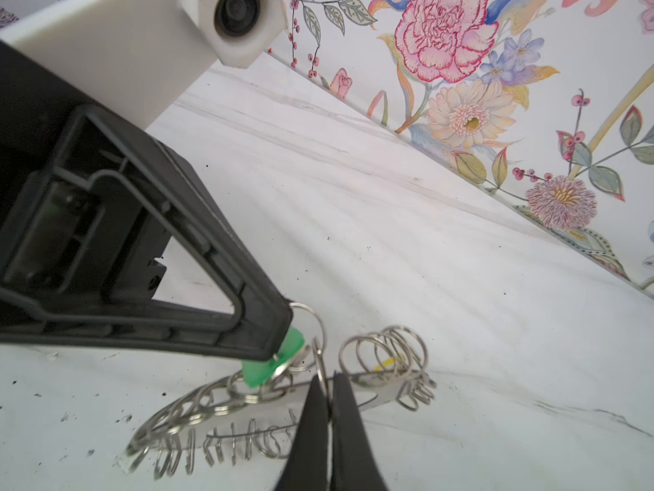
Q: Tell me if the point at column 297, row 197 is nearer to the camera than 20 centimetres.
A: nope
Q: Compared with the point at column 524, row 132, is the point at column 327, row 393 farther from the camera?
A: nope
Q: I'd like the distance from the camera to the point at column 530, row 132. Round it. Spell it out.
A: forty-three centimetres
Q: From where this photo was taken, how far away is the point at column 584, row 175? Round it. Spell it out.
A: forty-one centimetres
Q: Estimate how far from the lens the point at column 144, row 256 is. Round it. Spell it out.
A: ten centimetres
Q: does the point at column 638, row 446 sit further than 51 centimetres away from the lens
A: nope
